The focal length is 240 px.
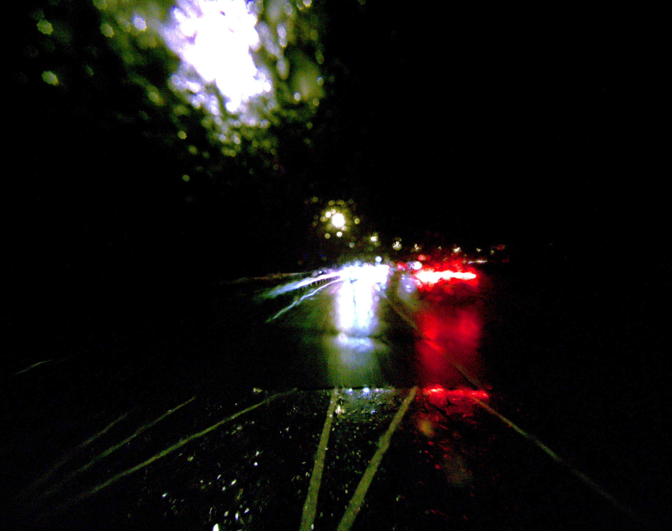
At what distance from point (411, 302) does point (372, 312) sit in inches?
85.8

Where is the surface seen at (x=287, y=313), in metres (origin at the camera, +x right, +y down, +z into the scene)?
(-1.80, 1.64, 8.50)

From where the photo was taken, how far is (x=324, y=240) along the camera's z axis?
3641 centimetres

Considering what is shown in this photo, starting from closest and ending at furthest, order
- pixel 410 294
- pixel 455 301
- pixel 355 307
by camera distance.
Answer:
pixel 455 301 → pixel 355 307 → pixel 410 294

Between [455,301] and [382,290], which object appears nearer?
[455,301]

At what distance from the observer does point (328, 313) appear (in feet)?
27.1

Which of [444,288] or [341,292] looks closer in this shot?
[444,288]

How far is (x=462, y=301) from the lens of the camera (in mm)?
6828

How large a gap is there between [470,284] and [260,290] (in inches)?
469

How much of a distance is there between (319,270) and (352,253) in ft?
22.8

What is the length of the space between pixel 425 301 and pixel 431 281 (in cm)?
84

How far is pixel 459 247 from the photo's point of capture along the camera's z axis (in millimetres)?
6917

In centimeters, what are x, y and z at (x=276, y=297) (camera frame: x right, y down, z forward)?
(-235, 112, 907)

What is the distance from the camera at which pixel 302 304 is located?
1028 centimetres

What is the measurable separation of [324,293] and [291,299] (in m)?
2.84

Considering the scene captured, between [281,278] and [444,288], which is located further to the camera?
[281,278]

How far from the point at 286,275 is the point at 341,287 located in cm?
518

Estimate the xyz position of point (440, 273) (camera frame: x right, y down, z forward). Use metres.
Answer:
(3.12, 0.17, 7.15)

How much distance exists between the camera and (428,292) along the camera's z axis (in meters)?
7.20

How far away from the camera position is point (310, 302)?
10863 mm

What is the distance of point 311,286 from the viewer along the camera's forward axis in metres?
17.3

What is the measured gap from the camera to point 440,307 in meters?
7.00

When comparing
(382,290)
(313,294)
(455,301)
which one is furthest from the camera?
(382,290)
